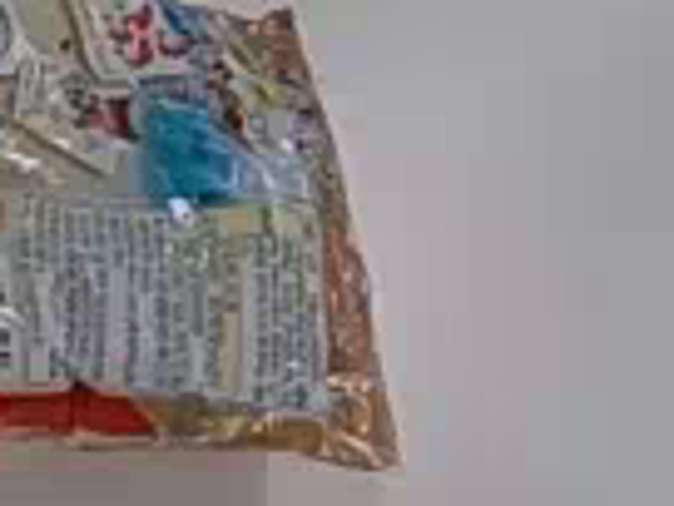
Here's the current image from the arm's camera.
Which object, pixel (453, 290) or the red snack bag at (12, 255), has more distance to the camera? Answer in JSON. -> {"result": "pixel (453, 290)"}
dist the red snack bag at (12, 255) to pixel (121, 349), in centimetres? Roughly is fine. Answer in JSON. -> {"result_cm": 4}
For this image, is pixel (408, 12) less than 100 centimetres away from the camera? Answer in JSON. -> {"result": true}
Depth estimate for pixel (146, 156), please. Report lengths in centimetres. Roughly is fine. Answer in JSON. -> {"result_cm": 30}
